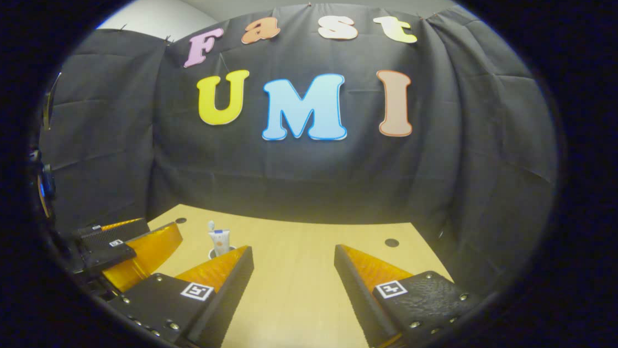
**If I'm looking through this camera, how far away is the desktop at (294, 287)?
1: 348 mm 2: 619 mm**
1: 348 mm

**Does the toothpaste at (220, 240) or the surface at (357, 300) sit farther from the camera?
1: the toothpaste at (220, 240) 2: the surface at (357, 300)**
1: the toothpaste at (220, 240)

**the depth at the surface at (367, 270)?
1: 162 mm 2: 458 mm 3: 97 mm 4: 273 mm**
3: 97 mm

